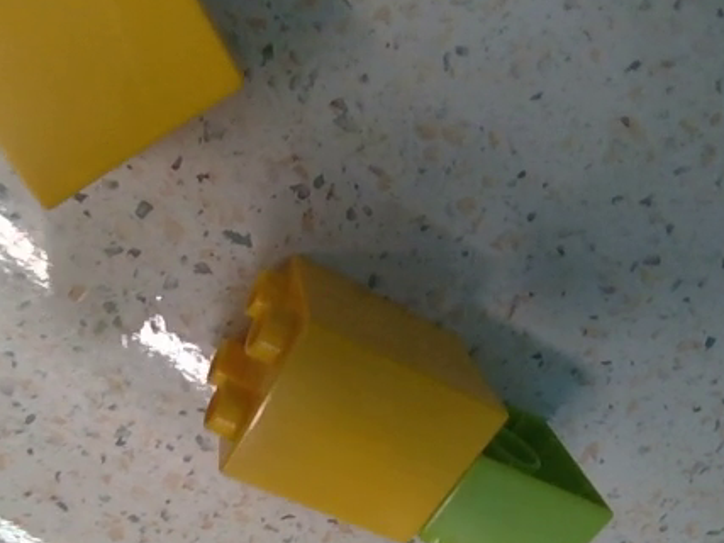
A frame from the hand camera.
the desk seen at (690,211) depth value: 12.7 cm
the yellow lego width estimate: 5.0 cm
estimated depth of the yellow lego: 10.7 cm
